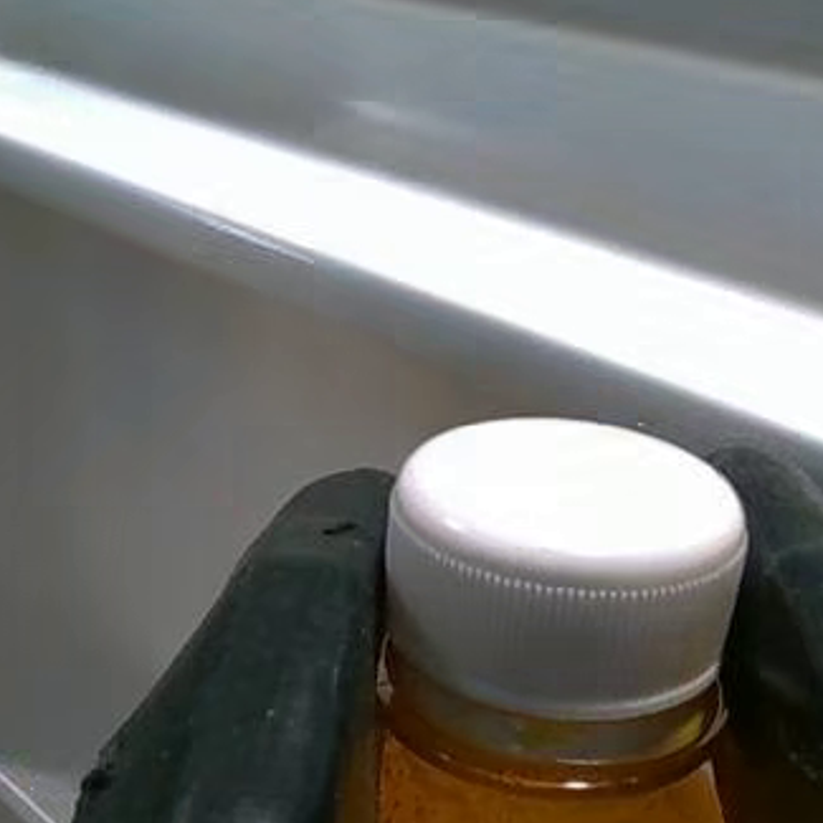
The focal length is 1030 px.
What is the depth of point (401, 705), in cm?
8.1
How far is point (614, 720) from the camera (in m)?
0.07
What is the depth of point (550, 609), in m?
0.07
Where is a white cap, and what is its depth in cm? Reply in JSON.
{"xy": [563, 553], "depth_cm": 7.1}
